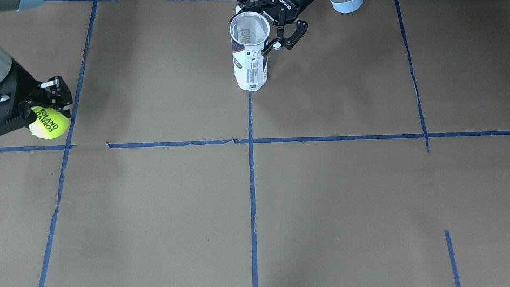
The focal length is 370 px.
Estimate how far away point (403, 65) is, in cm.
93.2
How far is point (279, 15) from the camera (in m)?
0.723
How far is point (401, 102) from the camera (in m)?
0.889
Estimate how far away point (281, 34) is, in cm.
71.9
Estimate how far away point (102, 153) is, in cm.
81.0
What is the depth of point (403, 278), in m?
0.734
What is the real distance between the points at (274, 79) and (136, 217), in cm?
42.4
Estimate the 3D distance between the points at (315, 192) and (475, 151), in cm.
38.2
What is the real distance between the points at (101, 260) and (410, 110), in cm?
73.4
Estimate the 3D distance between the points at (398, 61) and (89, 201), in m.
0.774
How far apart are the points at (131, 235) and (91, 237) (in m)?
0.077
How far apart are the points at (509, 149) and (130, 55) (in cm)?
91.5
